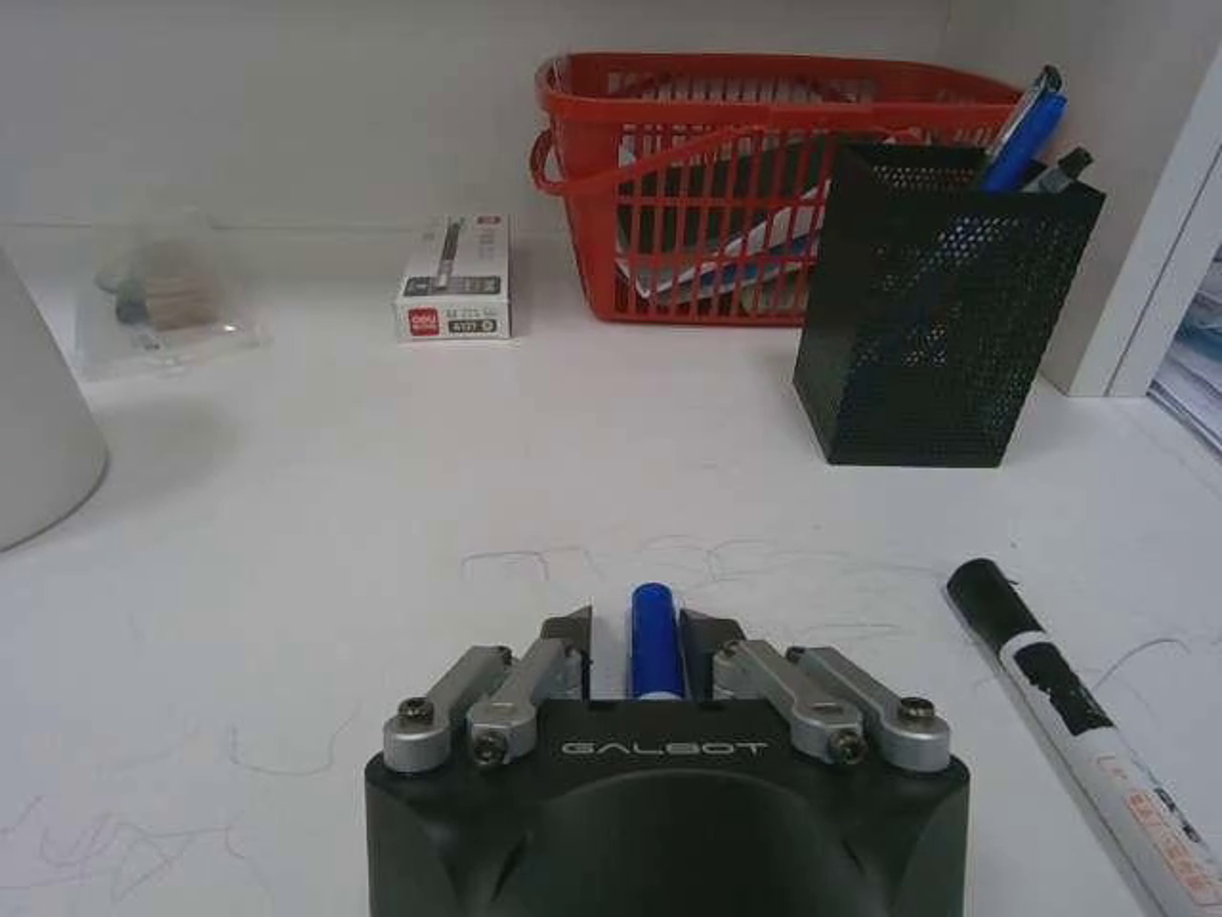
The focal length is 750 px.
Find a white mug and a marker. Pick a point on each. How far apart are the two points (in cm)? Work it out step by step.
White mug: at (52, 447), depth ≈ 25.9 cm
Marker: at (1165, 849), depth ≈ 16.2 cm
Gap across the image ≈ 32.8 cm
Depth gap = 25.9 - 16.2 = 9.7 cm
Straight-line distance = √(gap across the image² + depth gap²) = √(32.8² + 9.7²) = 34.2 cm
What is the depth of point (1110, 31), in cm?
32.8
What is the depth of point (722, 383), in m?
0.362
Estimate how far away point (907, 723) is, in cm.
12.2
